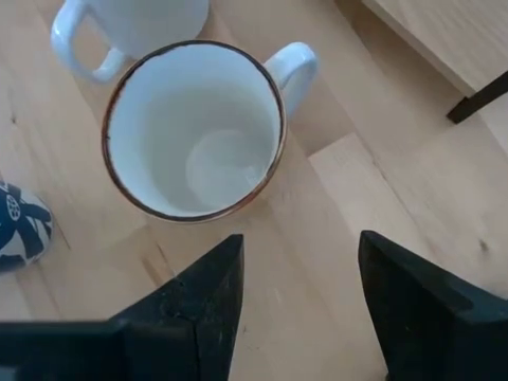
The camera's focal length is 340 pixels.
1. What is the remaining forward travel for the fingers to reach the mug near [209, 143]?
0.191 metres.
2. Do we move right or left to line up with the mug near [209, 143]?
Left.
